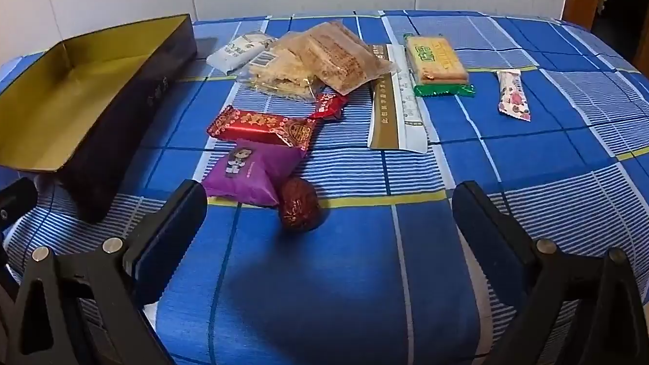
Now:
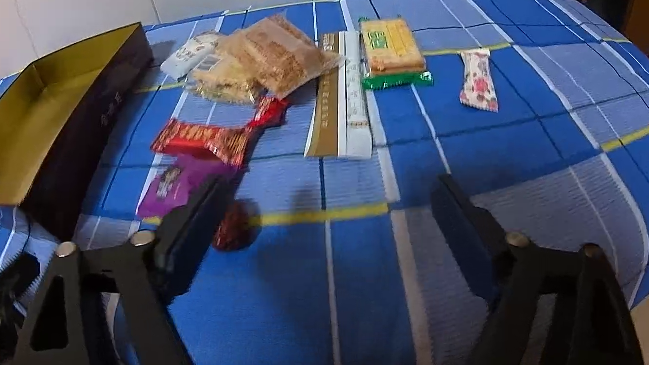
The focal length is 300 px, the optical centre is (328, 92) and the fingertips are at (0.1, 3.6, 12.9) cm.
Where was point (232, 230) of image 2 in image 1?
[309, 208]
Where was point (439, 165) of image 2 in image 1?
[486, 162]
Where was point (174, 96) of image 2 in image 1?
[224, 88]
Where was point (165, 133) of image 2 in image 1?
[223, 119]
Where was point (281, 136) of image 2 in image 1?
[340, 131]
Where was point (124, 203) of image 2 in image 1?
[174, 183]
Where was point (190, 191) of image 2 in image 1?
[266, 170]
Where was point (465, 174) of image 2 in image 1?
[508, 171]
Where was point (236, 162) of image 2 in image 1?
[302, 149]
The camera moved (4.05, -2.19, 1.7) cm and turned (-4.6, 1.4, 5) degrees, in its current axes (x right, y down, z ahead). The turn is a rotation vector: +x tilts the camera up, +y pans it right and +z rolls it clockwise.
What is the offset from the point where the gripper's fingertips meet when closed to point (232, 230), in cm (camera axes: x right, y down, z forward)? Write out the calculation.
In image 1: (309, 208)
Lens distortion: too large to triangulate
Depth by eye ≈ 14.0 cm
Right of the camera ≈ -5.0 cm
Down from the camera ≈ 7.2 cm
Offset = (right, down, depth) - fingertips = (-5.0, 7.2, 14.0) - (0.1, 3.6, 12.9) = (-5.1, 3.6, 1.1) cm
Would the fingertips close on that exact spot? no
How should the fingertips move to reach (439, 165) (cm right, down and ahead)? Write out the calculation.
In image 1: (486, 162)
Lens distortion: large, but it has little effect on this depth
Without the rotation = (486, 162) rotated by (4.6, -1.4, -5) degrees = (479, 123)
Disparity in y = 123 - 165 = -42 px
Pixels from centre = 123 - 92 = 31 px
Depth = (focal length · move down - pixels from centre · move ahead) / disparity = (300 · (-2.19) - 31 · 1.7) / (-42) = (-657 - 52.7) / (-42) = -709.7 / (-42) = 16.9 cm
Right of the camera ≈ 6.7 cm
Down from the camera ≈ 4.4 cm
Offset = (right, down, depth) - fingertips = (6.7, 4.4, 16.9) - (0.1, 3.6, 12.9) = (6.6, 0.8, 4.0) cm
Would the fingertips close on that exact spot? no
